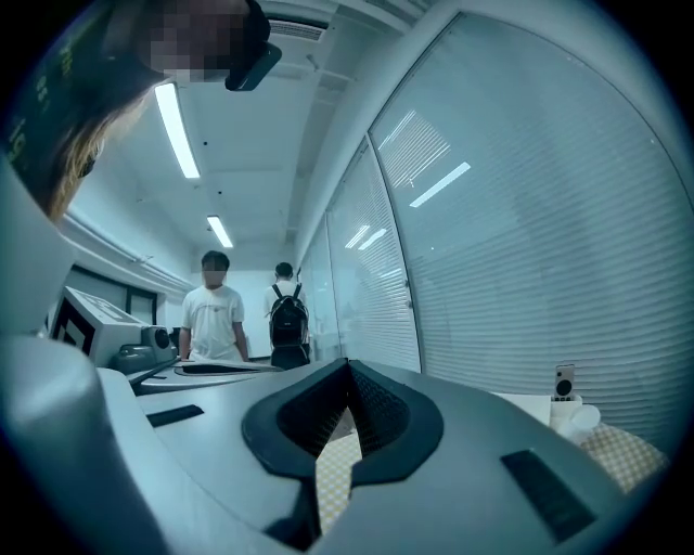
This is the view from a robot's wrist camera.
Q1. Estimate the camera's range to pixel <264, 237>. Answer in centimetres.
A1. 423.6 cm.

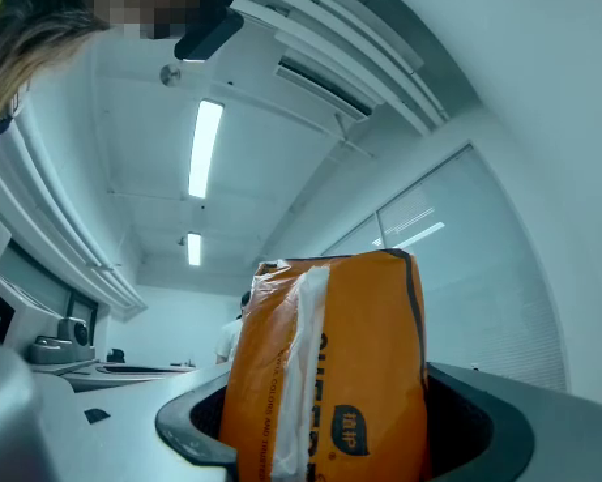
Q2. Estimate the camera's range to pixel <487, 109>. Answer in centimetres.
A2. 100.5 cm.

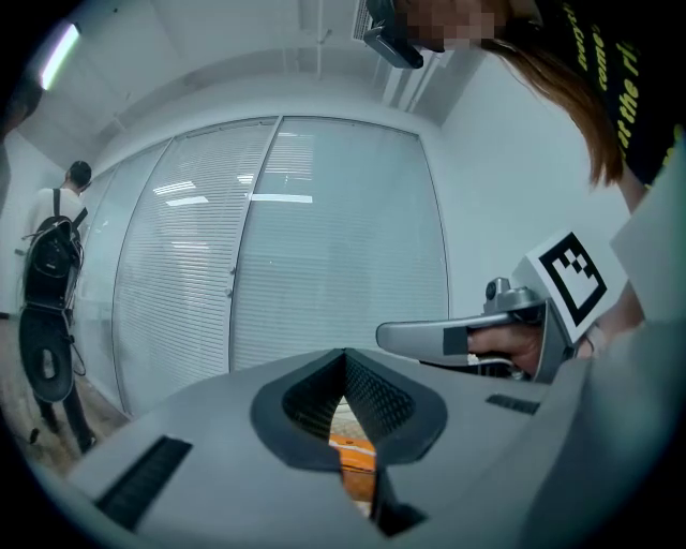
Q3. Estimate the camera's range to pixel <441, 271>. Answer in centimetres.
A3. 81.0 cm.

